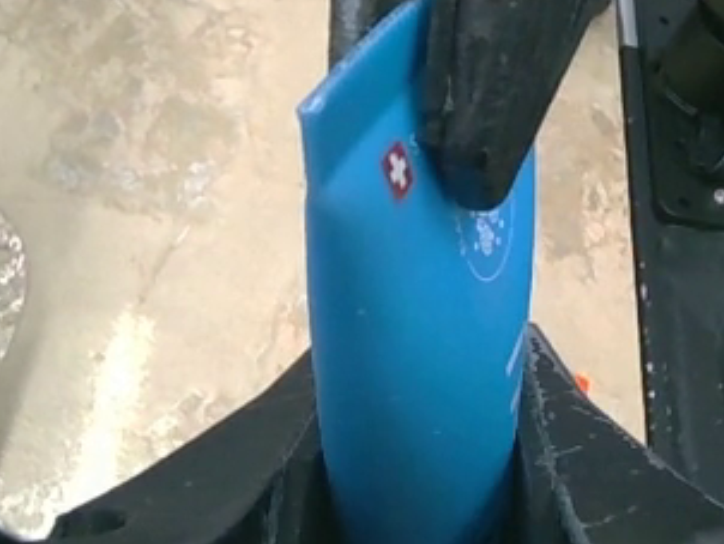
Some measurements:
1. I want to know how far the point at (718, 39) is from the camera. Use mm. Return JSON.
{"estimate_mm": 483}
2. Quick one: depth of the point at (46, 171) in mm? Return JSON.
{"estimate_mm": 450}
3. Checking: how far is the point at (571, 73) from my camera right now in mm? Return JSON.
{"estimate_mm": 542}
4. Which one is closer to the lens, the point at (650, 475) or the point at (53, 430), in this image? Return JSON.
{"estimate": "point at (650, 475)"}
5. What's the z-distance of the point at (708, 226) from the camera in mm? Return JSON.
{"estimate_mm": 493}
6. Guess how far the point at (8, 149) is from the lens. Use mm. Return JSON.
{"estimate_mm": 453}
